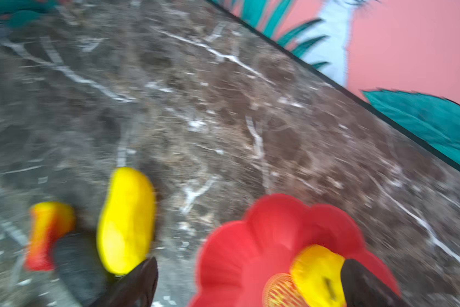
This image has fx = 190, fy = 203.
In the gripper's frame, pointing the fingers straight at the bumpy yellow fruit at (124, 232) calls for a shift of 14.2 cm left and 7.9 cm down.
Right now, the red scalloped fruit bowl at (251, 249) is 17.7 cm from the gripper tips.
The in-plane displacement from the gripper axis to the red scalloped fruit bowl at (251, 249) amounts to 0.6 cm right and 13.2 cm down.
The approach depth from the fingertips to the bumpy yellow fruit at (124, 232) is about 9.8 cm.
